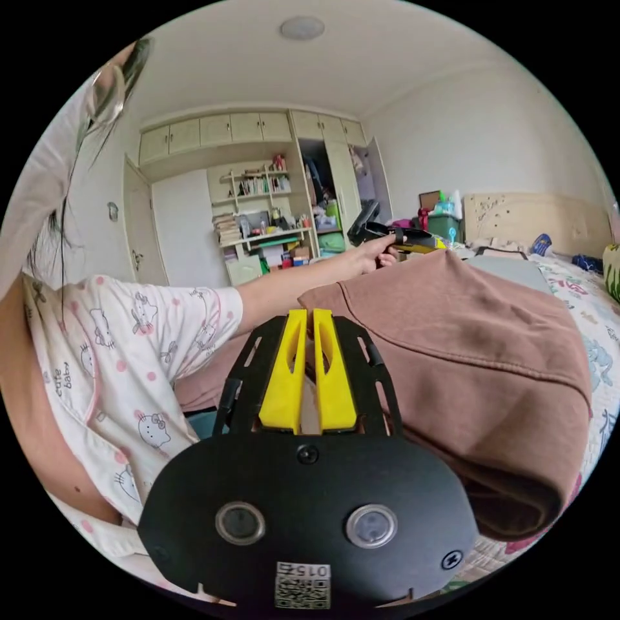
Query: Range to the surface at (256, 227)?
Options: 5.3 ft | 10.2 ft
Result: 10.2 ft
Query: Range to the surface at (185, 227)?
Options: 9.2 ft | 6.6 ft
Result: 9.2 ft
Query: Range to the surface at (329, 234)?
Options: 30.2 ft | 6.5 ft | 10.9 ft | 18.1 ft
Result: 10.9 ft
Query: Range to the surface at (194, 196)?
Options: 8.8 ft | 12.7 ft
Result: 8.8 ft
